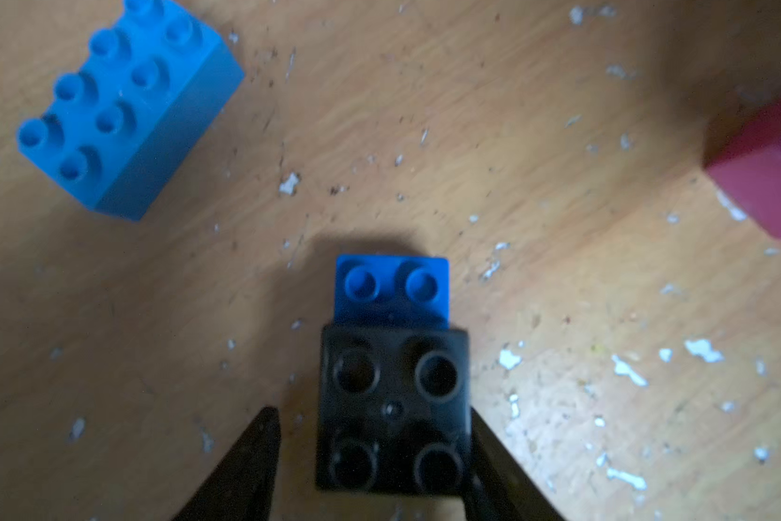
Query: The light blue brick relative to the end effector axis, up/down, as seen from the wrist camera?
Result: 3.2 inches up
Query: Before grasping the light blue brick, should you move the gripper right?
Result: no
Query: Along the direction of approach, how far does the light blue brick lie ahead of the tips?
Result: around 1.4 inches
